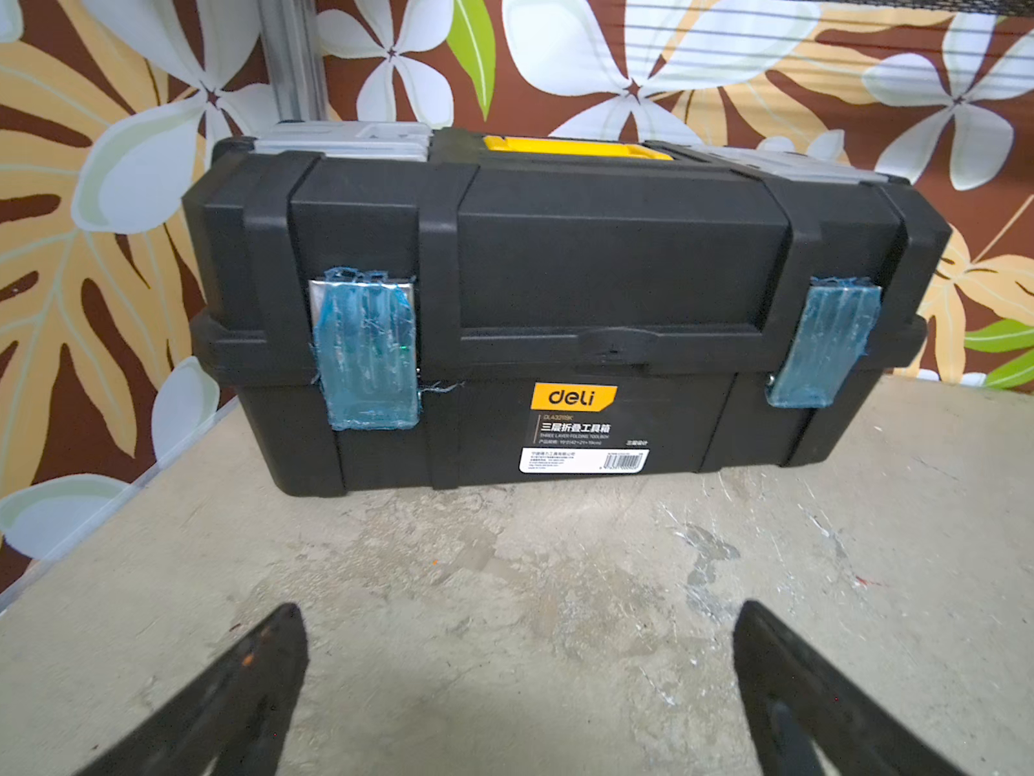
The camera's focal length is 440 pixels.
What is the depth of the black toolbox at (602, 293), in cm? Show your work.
True size ≈ 38.5 cm
Edges: (195, 317), (931, 274)
Apparent size = √((931 - 195)² + (317 - 274)²) = 737 px
Depth = focal length × true size / apparent size = 440 × 38.5 / 737 = 23.0 cm
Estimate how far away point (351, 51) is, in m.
0.419
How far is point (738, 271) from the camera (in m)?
0.226
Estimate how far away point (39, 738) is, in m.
0.171
